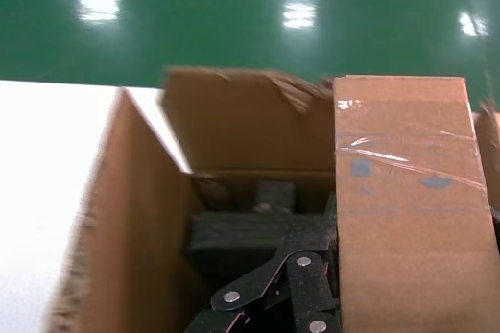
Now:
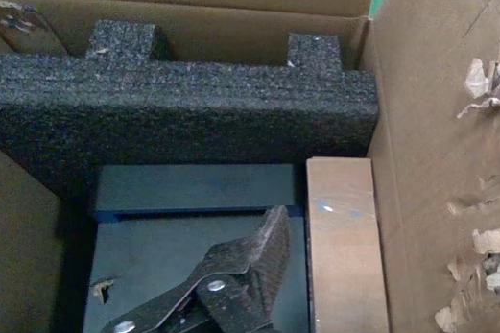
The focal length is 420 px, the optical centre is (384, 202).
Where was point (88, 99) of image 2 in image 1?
[260, 243]
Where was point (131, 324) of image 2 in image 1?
on the gripper
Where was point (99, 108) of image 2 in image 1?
[263, 248]
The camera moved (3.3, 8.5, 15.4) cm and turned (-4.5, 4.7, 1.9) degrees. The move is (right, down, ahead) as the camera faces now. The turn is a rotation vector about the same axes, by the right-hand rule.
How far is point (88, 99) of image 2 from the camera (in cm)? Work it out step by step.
Same point in image 1: (260, 243)
Lens distortion: small
With the camera's turn undone = (260, 243) rotated by (4.5, -4.7, -1.9) degrees = (223, 215)
Parallax in x = 223 - 88 = 135 px
Pixels from centre = 223 - 384 = -161 px
Depth = (focal length × move right - pixels from centre × move ahead) / parallax = (420 × 3.3 - (-161) × 15.4) / 135 = (1386 - (-2479.4)) / 135 = 3865.4 / 135 = 28.6 cm
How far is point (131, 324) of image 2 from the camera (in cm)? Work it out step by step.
Same point in image 1: it moves with the camera, so can't triangulate
Depth by eye ≈ 9.4 cm
